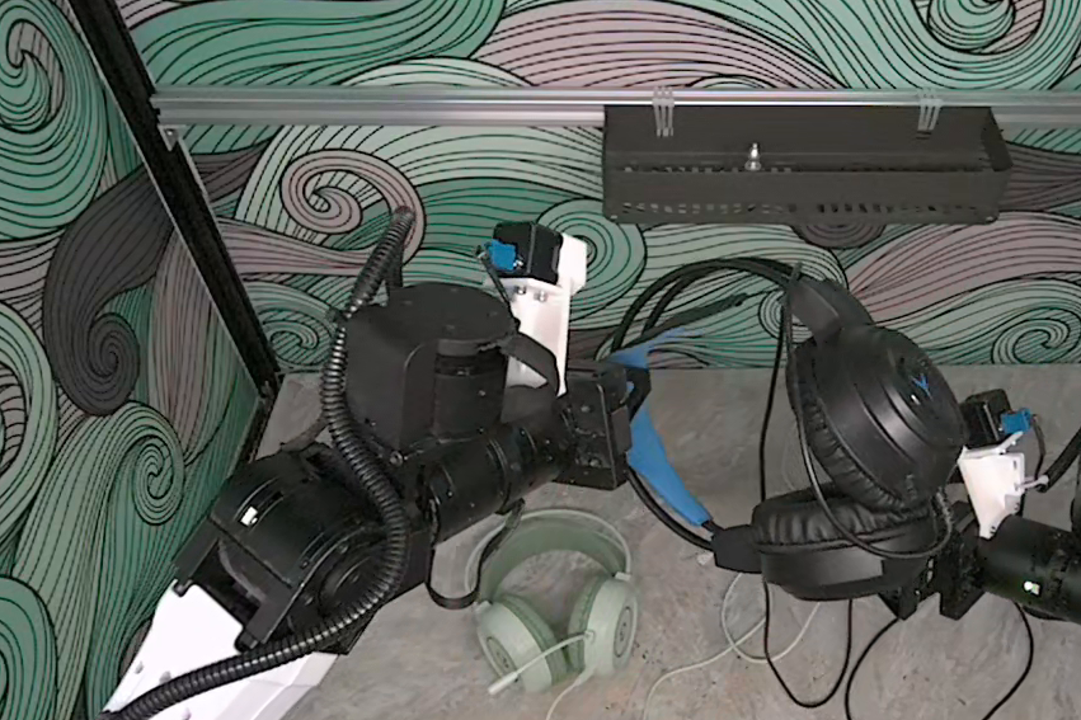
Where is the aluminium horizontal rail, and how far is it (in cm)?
(193, 108), 96.9 cm
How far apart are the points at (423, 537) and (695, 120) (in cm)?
69.6
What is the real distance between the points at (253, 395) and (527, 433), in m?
0.926
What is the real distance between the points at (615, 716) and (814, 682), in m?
0.209
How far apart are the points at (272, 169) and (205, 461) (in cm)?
36.3
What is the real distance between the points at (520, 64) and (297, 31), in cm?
22.6
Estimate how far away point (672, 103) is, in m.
0.962
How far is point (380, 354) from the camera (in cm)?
38.7
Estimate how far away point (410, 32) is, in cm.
94.3
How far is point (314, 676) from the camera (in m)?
0.408
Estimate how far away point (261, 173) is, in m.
1.065
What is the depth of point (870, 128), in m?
0.985
